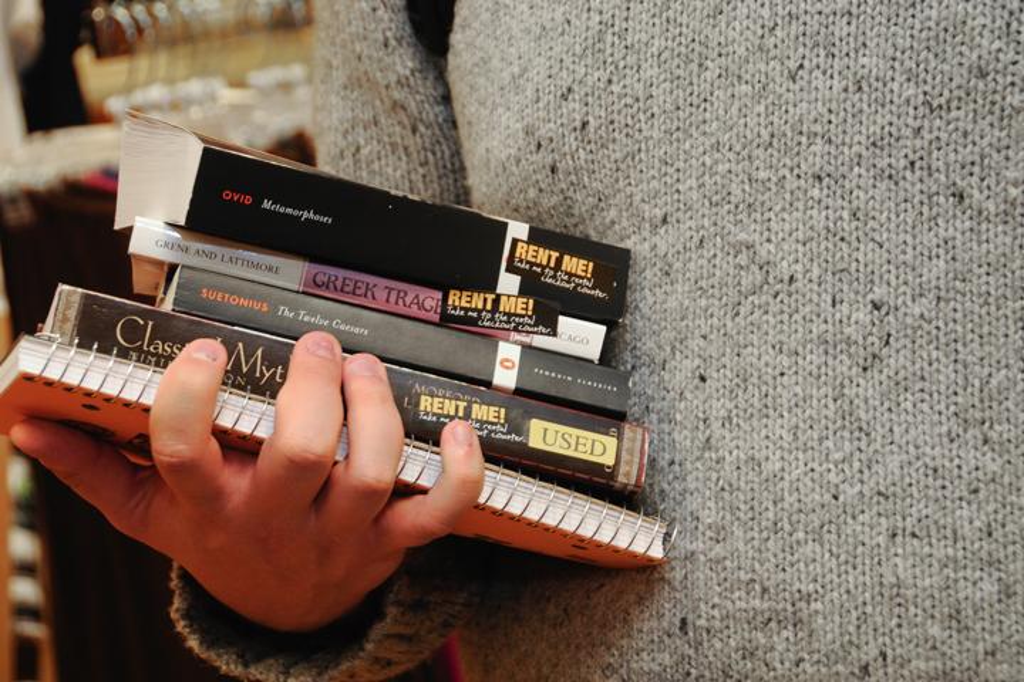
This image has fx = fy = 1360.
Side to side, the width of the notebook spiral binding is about 17 mm.
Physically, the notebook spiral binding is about 252 mm in length.
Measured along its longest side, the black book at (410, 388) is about 233 mm.
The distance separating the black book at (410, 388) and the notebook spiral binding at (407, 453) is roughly 25 mm.
